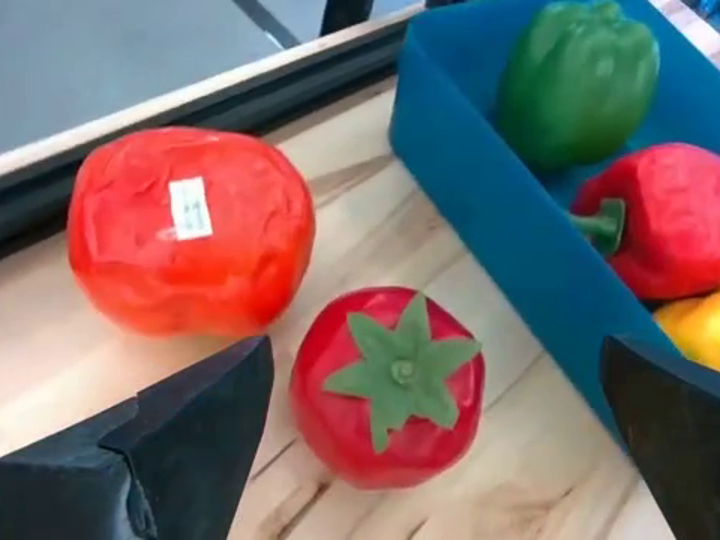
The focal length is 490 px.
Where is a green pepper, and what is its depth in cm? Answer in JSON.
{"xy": [575, 75], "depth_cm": 23.4}
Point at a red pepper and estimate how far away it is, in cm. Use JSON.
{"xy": [672, 218], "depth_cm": 20.6}
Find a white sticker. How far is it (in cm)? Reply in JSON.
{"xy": [194, 225], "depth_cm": 14.7}
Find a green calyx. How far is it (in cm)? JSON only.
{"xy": [387, 381], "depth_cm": 14.2}
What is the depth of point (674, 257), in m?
0.207
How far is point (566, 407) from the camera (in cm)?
22.7
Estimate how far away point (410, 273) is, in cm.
23.5
